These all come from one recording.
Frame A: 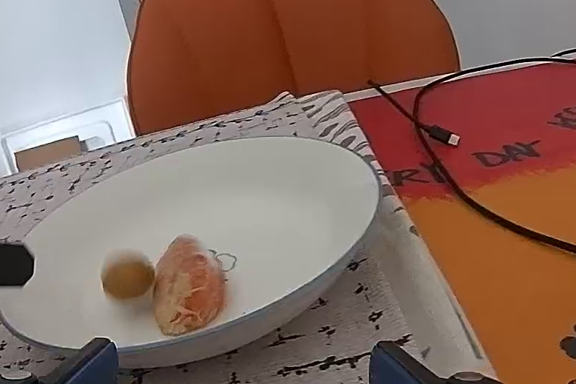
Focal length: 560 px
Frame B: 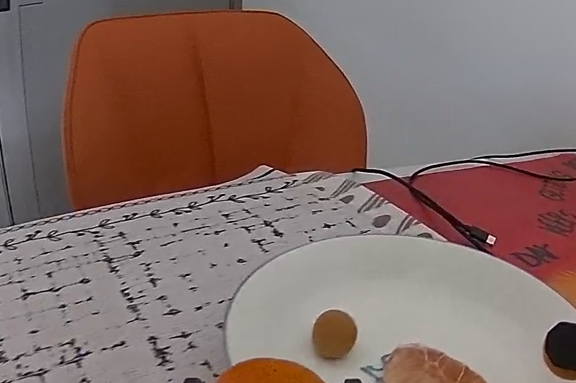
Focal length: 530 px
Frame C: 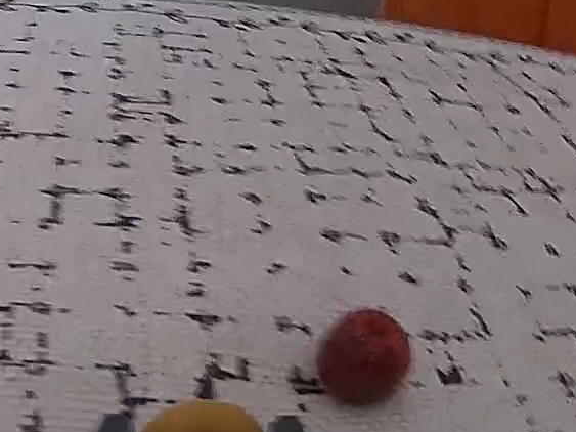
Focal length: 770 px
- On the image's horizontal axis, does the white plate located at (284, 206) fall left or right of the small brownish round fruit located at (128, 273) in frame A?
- Right.
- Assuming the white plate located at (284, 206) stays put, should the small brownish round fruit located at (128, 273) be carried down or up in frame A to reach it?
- Up.
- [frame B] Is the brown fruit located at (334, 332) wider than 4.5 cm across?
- No.
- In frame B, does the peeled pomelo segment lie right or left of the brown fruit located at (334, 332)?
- Right.
